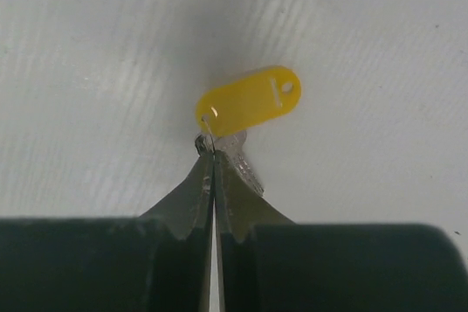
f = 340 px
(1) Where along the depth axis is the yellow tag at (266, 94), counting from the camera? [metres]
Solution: Somewhere near 0.152 metres.
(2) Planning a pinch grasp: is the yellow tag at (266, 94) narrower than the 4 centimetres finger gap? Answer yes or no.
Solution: yes
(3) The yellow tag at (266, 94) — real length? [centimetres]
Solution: 4.9 centimetres, roughly.
